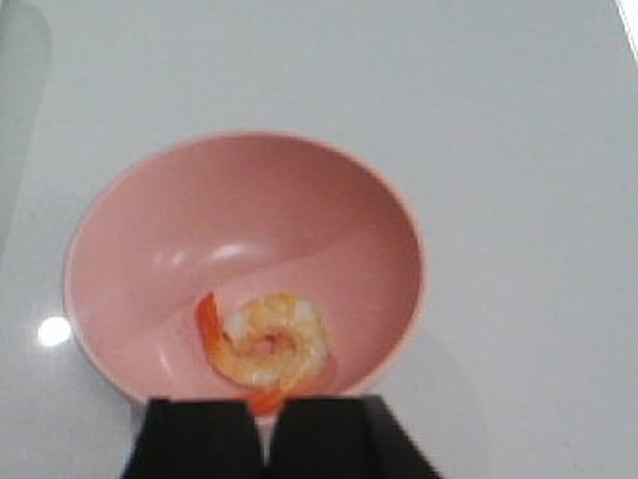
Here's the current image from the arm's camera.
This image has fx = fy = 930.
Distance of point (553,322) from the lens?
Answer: approximately 40.6 cm
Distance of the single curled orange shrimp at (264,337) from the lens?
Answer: approximately 37.8 cm
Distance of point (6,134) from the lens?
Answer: approximately 46.6 cm
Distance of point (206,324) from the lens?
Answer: approximately 38.3 cm
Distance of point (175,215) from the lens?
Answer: approximately 39.0 cm
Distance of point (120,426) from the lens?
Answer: approximately 37.1 cm
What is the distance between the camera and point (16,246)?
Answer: approximately 42.4 cm
